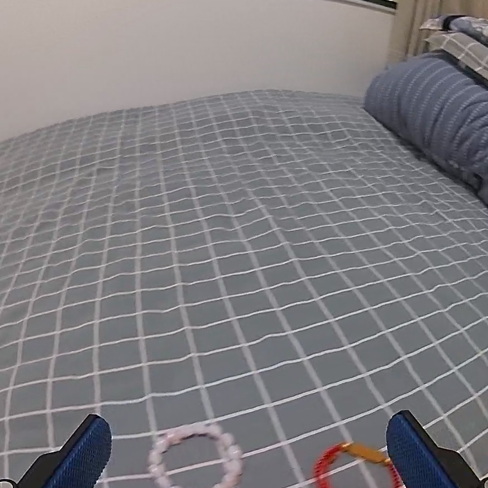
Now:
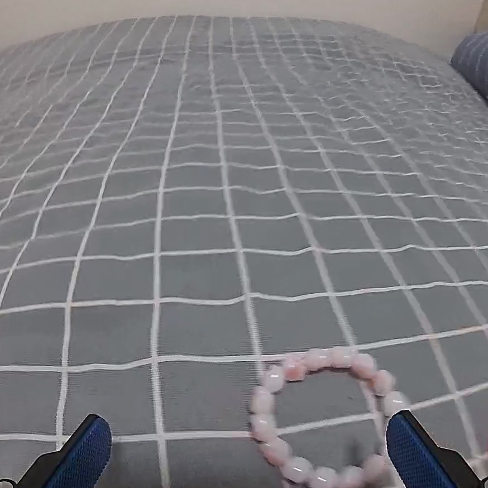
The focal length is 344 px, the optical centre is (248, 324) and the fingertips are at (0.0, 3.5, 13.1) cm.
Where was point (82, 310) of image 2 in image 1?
[57, 414]
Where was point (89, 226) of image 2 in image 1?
[54, 354]
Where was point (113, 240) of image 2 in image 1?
[70, 364]
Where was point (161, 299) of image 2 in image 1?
[100, 403]
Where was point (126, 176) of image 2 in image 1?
[73, 310]
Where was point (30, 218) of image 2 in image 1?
[14, 346]
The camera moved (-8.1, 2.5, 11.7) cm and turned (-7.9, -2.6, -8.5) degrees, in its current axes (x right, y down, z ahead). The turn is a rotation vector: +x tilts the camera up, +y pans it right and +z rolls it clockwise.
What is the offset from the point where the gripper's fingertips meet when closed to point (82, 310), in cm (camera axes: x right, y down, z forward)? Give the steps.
Match in image 1: (57, 414)
Lens distortion: too large to triangulate
Estimated depth ≈ 17.2 cm
Right of the camera ≈ -9.0 cm
Down from the camera ≈ -0.8 cm
Offset = (right, down, depth) - fingertips = (-9.0, -0.8, 17.2) - (0.0, 3.5, 13.1) = (-9.0, -4.3, 4.1) cm
Would closing now pinch that exact spot? no
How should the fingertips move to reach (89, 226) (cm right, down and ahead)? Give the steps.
Match in image 1: (54, 354)
Lens distortion: too large to triangulate
Estimated depth ≈ 21.5 cm
Right of the camera ≈ -11.1 cm
Down from the camera ≈ -6.9 cm
Offset = (right, down, depth) - fingertips = (-11.1, -6.9, 21.5) - (0.0, 3.5, 13.1) = (-11.1, -10.4, 8.4) cm
Would closing now pinch that exact spot? no
